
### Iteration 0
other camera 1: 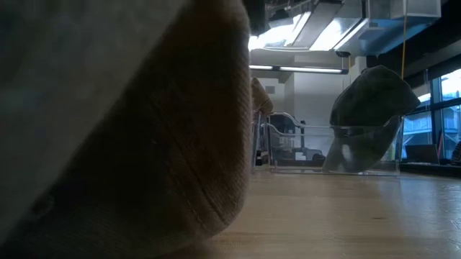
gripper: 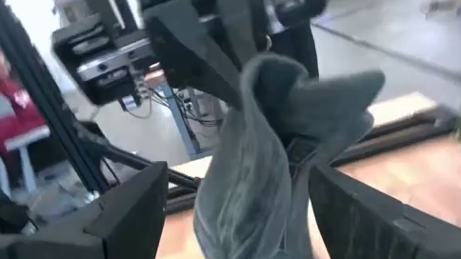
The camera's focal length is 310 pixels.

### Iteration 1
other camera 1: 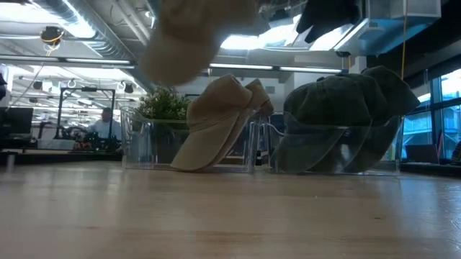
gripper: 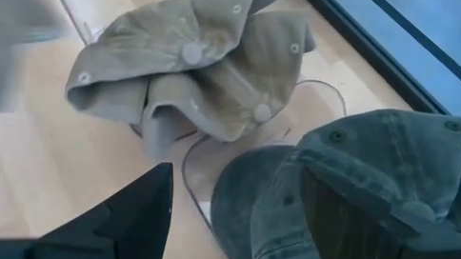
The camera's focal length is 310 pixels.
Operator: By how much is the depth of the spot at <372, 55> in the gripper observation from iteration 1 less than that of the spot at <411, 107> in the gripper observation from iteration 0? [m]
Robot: 0.30 metres
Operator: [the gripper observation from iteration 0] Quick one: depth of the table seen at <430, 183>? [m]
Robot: 0.55 metres
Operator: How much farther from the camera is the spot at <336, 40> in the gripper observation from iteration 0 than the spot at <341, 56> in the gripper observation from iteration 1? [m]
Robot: 3.65 metres
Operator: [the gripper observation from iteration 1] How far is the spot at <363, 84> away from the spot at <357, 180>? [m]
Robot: 0.30 metres
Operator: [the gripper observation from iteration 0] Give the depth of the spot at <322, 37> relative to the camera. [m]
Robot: 4.41 metres
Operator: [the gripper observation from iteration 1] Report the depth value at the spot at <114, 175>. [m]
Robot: 0.34 metres
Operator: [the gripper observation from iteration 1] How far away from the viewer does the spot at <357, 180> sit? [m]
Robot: 0.19 metres
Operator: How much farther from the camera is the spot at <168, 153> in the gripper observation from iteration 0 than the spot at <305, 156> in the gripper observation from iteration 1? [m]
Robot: 2.46 metres
